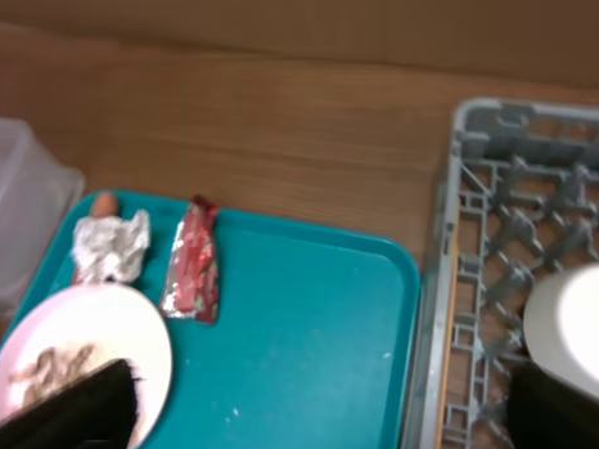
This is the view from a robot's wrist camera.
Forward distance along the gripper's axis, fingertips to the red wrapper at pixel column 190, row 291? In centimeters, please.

27.5 cm

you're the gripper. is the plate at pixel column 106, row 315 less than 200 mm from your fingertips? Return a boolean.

false

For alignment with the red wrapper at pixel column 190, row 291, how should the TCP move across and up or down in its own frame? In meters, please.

0.129 m left; 0.153 m down

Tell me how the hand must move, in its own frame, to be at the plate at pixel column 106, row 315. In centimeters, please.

22.4 cm left; 18.8 cm down; 28.1 cm forward

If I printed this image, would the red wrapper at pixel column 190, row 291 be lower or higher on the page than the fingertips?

higher

